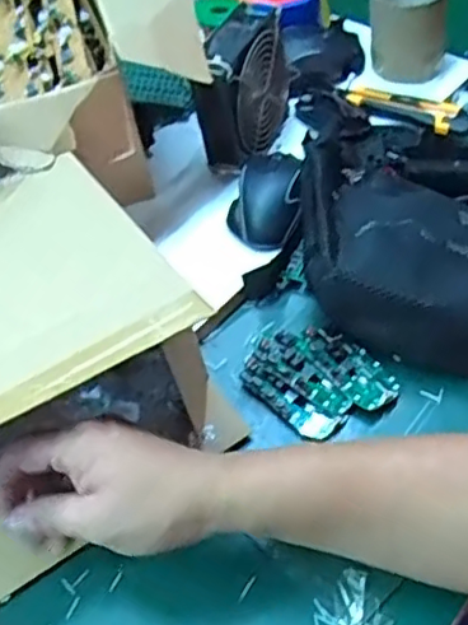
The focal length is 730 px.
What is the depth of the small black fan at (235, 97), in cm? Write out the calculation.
Endpoints: (241, 3), (241, 167)
Physical size ≈ 16.0 cm
Size in pixels = 167 - 3 = 164 px
Distance from the camera = focal length · physical size / size in pixels = 730 · 16.0 / 164 = 71.2 cm
